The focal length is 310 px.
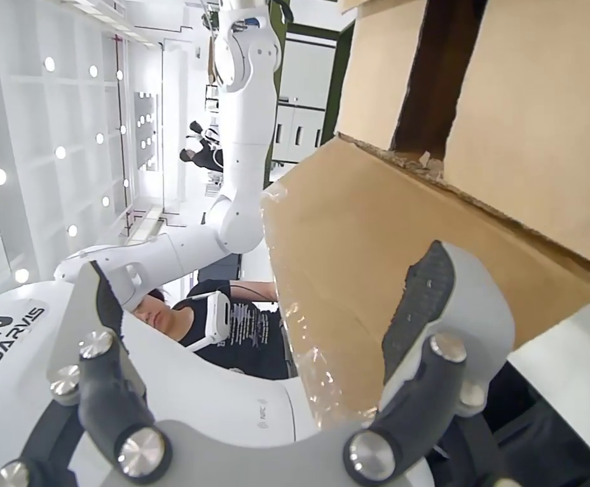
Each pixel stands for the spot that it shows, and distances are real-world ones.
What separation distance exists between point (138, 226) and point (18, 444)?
6.965 meters

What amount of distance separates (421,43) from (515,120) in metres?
0.112

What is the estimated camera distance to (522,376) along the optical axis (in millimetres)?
304

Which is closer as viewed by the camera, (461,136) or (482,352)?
(482,352)

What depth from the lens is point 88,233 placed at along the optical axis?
17.134 feet

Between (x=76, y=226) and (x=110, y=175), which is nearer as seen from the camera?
(x=76, y=226)

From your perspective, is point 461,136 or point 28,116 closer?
point 461,136

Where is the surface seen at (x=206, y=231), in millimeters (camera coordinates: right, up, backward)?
(-185, 25, -600)

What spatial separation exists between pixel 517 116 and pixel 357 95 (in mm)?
192

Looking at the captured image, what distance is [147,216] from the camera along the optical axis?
6379 mm

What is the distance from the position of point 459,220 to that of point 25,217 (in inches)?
205.57

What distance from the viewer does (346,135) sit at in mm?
334

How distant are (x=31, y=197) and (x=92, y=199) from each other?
1.399 meters

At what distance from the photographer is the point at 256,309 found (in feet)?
3.548

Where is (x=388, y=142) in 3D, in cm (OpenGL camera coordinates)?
(7.6, 8.5, -25.8)

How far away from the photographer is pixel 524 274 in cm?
13.7

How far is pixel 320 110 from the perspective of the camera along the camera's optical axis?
194.2cm

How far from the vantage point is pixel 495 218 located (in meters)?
0.162

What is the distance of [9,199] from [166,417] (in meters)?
5.001

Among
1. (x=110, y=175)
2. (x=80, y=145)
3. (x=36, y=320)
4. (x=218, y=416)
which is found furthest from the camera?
(x=110, y=175)

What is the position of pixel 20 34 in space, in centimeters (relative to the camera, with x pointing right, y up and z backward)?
(-352.2, 270.6, -333.8)

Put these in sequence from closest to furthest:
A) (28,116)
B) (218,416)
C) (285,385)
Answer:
(218,416) → (285,385) → (28,116)

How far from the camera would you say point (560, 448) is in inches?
9.94
